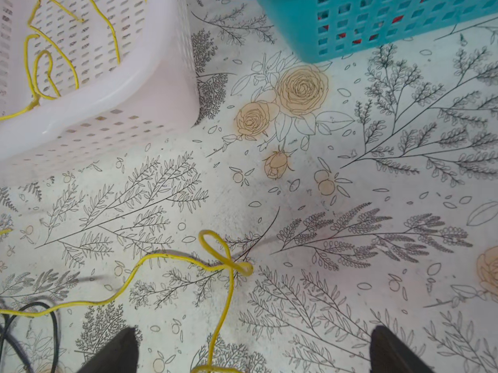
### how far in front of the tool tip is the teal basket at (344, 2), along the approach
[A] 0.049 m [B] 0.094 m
[B] 0.094 m

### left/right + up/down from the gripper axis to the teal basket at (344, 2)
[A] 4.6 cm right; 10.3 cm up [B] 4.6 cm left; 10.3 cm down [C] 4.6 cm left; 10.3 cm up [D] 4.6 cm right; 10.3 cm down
[A] 4.6 cm right; 10.3 cm up

